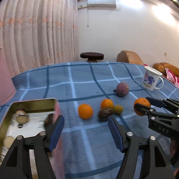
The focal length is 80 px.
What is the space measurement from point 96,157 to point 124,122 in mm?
115

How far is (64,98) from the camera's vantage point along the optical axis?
0.870 ft

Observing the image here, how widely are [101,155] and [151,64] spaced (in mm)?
2980

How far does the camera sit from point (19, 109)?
0.169 meters

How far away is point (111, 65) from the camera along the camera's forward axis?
17.11 inches

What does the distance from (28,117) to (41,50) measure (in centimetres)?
130.4

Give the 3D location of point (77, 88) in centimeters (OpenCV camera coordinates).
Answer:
(-4.2, -0.2, 30.9)

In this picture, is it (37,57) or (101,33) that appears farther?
(101,33)

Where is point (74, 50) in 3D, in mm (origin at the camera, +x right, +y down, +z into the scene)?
(-403, -1128, 2204)

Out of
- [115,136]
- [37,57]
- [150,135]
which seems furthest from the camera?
[37,57]

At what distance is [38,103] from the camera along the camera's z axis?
0.623 ft

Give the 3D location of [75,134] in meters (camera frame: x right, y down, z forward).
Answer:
(-0.030, 0.097, 0.161)

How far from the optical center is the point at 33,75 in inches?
13.08

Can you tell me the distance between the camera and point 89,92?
293 mm

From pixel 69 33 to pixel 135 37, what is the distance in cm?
185.1

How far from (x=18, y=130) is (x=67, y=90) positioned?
0.217m

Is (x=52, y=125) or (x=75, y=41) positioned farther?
(x=75, y=41)

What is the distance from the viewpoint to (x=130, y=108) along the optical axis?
0.776 feet

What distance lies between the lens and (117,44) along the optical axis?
2160mm

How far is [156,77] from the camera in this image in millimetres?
292

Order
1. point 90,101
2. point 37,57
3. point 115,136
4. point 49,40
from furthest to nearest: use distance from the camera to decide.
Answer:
point 49,40 → point 37,57 → point 90,101 → point 115,136

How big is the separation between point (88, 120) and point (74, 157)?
0.098 meters
